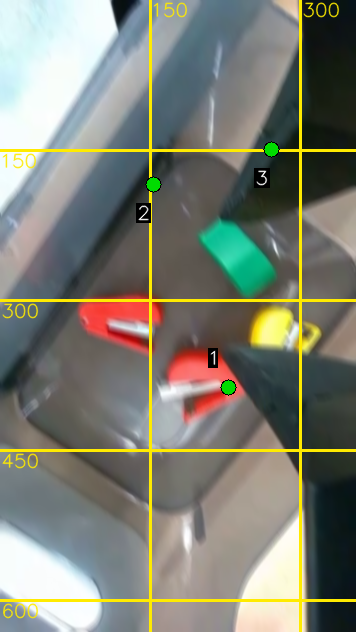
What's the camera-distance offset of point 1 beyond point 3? 8.3 centimetres.
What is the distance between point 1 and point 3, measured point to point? 10.9 centimetres.
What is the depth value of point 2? 16.0 centimetres.
